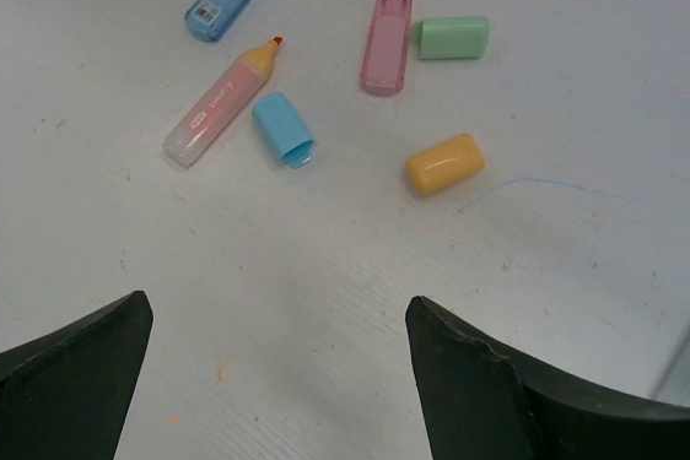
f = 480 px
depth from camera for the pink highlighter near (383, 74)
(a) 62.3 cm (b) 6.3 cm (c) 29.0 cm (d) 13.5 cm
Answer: c
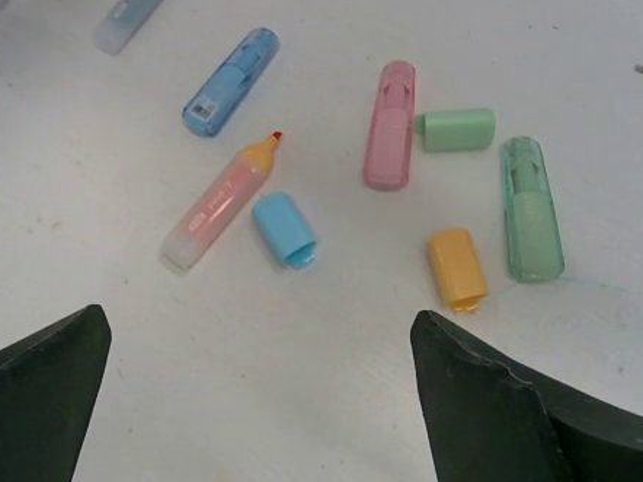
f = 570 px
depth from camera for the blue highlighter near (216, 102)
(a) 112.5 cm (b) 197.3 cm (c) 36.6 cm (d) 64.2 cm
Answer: c
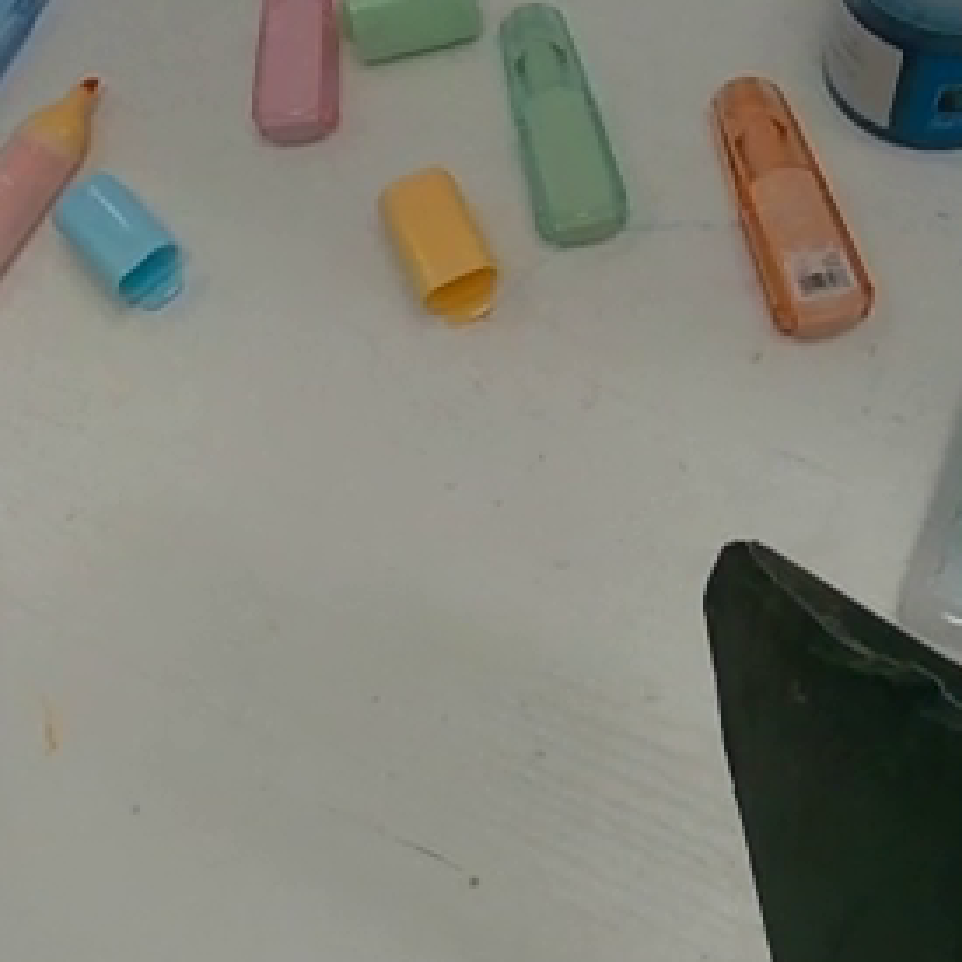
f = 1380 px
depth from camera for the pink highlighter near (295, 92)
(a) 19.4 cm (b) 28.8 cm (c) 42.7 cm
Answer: c
